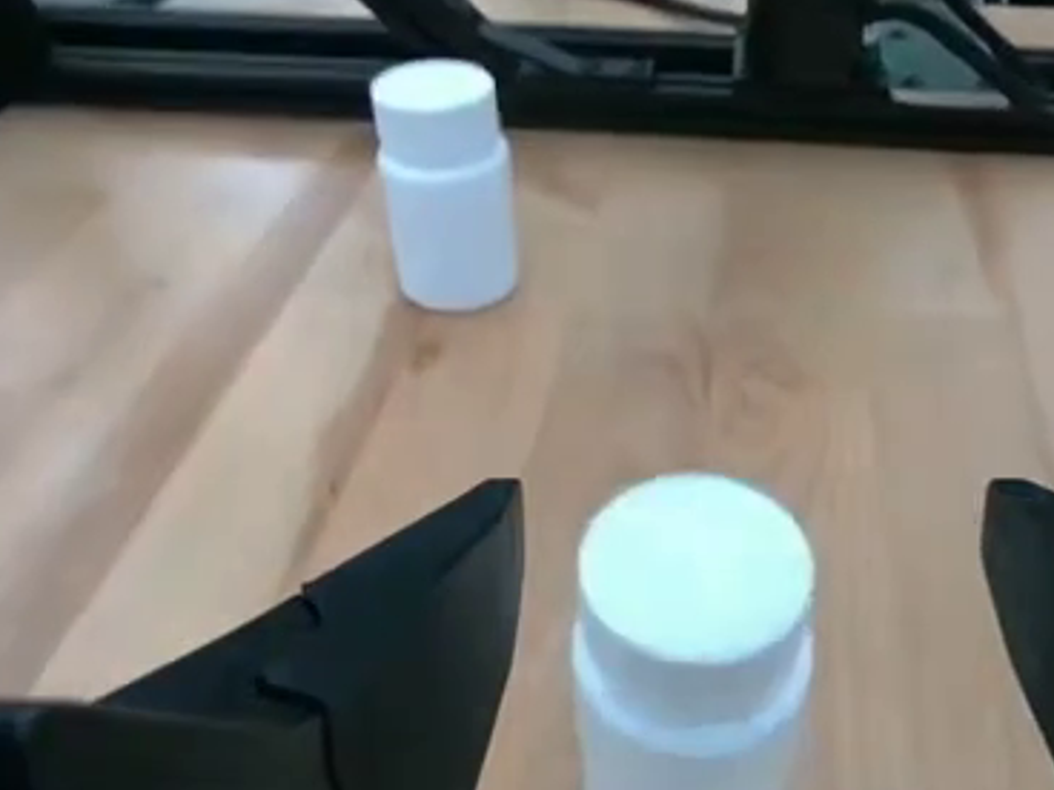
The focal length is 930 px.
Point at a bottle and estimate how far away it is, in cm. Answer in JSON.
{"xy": [697, 562], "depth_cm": 13.9}
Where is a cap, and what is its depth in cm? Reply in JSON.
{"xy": [436, 93], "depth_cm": 26.7}
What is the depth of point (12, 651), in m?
0.199
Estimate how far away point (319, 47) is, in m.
0.424
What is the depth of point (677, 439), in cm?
25.4
